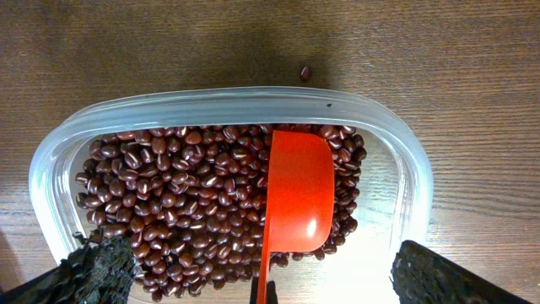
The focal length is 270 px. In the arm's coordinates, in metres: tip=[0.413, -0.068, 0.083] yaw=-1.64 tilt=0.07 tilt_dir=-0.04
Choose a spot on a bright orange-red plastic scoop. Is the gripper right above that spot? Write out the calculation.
Bright orange-red plastic scoop: pixel (300, 170)
Spot straight below the gripper: (267, 221)
Offset right in the picture: about 0.013 m
Offset up in the picture: about 0.020 m
Picture right, in the arm's axes = (cos(yaw), sin(yaw)) = (cos(-1.64), sin(-1.64)) = (-0.069, -0.998)
Picture up, in the arm's axes = (-sin(yaw), cos(yaw)) = (0.998, -0.069)
Move = offset right * picture right + offset up * picture up = 0.013 * (-0.069, -0.998) + 0.020 * (0.998, -0.069) = (0.019, -0.014) m
Goal = tip + move = (0.413, -0.068) + (0.019, -0.014) = (0.432, -0.082) m
Length of the move = sqrt(0.019^2 + (-0.014)^2) = 0.024 m
Lined up (within 0.02 m)? 0.024 >= 0.02, so no
